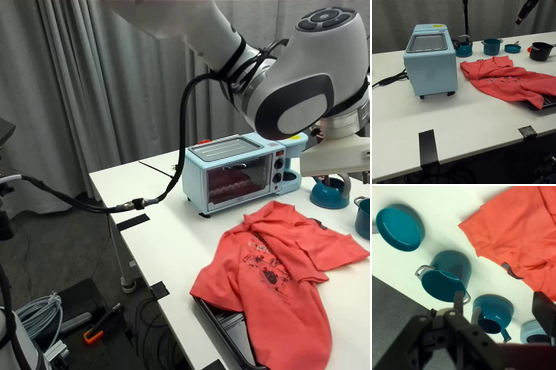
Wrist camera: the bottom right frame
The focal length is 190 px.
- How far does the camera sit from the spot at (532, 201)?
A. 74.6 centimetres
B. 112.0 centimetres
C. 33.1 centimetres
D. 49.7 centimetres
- C.
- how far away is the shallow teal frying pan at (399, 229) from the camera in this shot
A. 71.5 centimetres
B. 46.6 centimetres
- B.
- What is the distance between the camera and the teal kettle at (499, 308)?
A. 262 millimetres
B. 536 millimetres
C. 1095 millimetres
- B.
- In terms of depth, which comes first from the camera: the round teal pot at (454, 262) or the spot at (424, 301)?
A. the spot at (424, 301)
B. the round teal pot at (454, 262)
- B.
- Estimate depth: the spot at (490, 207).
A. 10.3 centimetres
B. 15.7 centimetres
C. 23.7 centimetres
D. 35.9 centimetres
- D.
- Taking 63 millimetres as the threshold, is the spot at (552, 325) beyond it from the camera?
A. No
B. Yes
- B.
